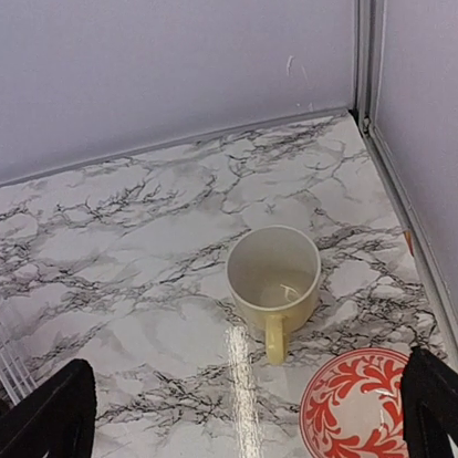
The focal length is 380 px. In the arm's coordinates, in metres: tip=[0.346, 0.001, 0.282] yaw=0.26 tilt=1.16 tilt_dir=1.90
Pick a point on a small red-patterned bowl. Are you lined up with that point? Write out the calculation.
Small red-patterned bowl: pixel (351, 405)
Going straight down, the gripper lands at: (286, 435)
Error right in the image: about 0.062 m
Error up in the image: about 0.022 m
Image right, in the arm's axes = (cos(yaw), sin(yaw)) = (cos(0.26), sin(0.26)) = (0.966, 0.257)
Image up, in the arm's axes = (-sin(yaw), cos(yaw)) = (-0.257, 0.966)
Move = error right * image right + error up * image up = 0.062 * (0.966, 0.257) + 0.022 * (-0.257, 0.966) = (0.054, 0.037) m
Goal = tip + move = (0.346, 0.001) + (0.054, 0.037) = (0.400, 0.038) m
Distance to move = sqrt(0.054^2 + 0.037^2) = 0.065 m
Lined up (within 0.02 m)? 0.065 >= 0.02, so no
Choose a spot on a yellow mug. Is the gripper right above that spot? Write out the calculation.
Yellow mug: pixel (274, 261)
Going straight down, the gripper lands at: (286, 435)
Error right in the image: about -0.001 m
Error up in the image: about 0.160 m
Image right, in the arm's axes = (cos(yaw), sin(yaw)) = (cos(0.26), sin(0.26)) = (0.966, 0.257)
Image up, in the arm's axes = (-sin(yaw), cos(yaw)) = (-0.257, 0.966)
Move = error right * image right + error up * image up = -0.001 * (0.966, 0.257) + 0.160 * (-0.257, 0.966) = (-0.042, 0.154) m
Goal = tip + move = (0.346, 0.001) + (-0.042, 0.154) = (0.304, 0.155) m
Distance to move = sqrt((-0.042)^2 + 0.154^2) = 0.160 m
Lined up (within 0.02 m)? 0.160 >= 0.02, so no
